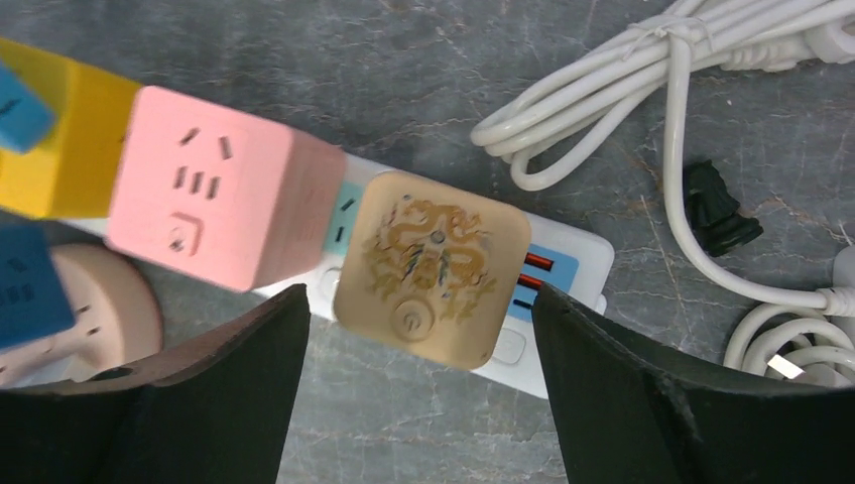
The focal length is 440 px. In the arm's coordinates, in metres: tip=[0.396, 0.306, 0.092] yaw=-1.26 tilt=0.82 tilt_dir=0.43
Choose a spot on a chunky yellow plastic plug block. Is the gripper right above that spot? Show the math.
Chunky yellow plastic plug block: at (57, 178)
Going straight down, the gripper lands at: (420, 292)
Offset right in the image ~ -0.131 m
Offset up in the image ~ 0.039 m
Image right, in the arm's axes = (cos(yaw), sin(yaw)) = (cos(-1.26), sin(-1.26)) = (0.306, -0.952)
Image up, in the arm's axes = (-sin(yaw), cos(yaw)) = (0.952, 0.306)
Move = offset right * image right + offset up * image up = -0.131 * (0.306, -0.952) + 0.039 * (0.952, 0.306) = (-0.003, 0.137) m
New position = tip + move = (0.396, 0.306) + (-0.003, 0.137) = (0.393, 0.443) m
Length of the move = sqrt((-0.003)**2 + 0.137**2) = 0.137 m
Lined up (within 0.02 m)? 0.137 >= 0.02, so no
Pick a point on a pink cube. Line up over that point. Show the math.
Pink cube: at (230, 178)
Going straight down, the gripper lands at: (420, 292)
Offset right in the image ~ -0.063 m
Offset up in the image ~ 0.038 m
Image right, in the arm's axes = (cos(yaw), sin(yaw)) = (cos(-1.26), sin(-1.26)) = (0.306, -0.952)
Image up, in the arm's axes = (-sin(yaw), cos(yaw)) = (0.952, 0.306)
Move = offset right * image right + offset up * image up = -0.063 * (0.306, -0.952) + 0.038 * (0.952, 0.306) = (0.017, 0.072) m
New position = tip + move = (0.396, 0.306) + (0.017, 0.072) = (0.413, 0.378) m
Length of the move = sqrt(0.017**2 + 0.072**2) = 0.074 m
Lined up before moving (within 0.02 m)? 0.074 >= 0.02, so no
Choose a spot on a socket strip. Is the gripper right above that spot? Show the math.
Socket strip: at (571, 254)
Going straight down, the gripper lands at: (420, 292)
Offset right in the image ~ 0.059 m
Offset up in the image ~ 0.008 m
Image right, in the arm's axes = (cos(yaw), sin(yaw)) = (cos(-1.26), sin(-1.26)) = (0.306, -0.952)
Image up, in the arm's axes = (-sin(yaw), cos(yaw)) = (0.952, 0.306)
Move = offset right * image right + offset up * image up = 0.059 * (0.306, -0.952) + 0.008 * (0.952, 0.306) = (0.026, -0.054) m
New position = tip + move = (0.396, 0.306) + (0.026, -0.054) = (0.422, 0.252) m
Length of the move = sqrt(0.026**2 + (-0.054)**2) = 0.060 m
Lined up (within 0.02 m)? 0.060 >= 0.02, so no
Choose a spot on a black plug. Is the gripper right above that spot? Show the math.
Black plug: at (725, 231)
Going straight down, the gripper lands at: (420, 292)
Offset right in the image ~ 0.128 m
Offset up in the image ~ 0.018 m
Image right, in the arm's axes = (cos(yaw), sin(yaw)) = (cos(-1.26), sin(-1.26)) = (0.306, -0.952)
Image up, in the arm's axes = (-sin(yaw), cos(yaw)) = (0.952, 0.306)
Move = offset right * image right + offset up * image up = 0.128 * (0.306, -0.952) + 0.018 * (0.952, 0.306) = (0.056, -0.116) m
New position = tip + move = (0.396, 0.306) + (0.056, -0.116) = (0.452, 0.190) m
Length of the move = sqrt(0.056**2 + (-0.116)**2) = 0.129 m
Lined up (within 0.02 m)? 0.129 >= 0.02, so no
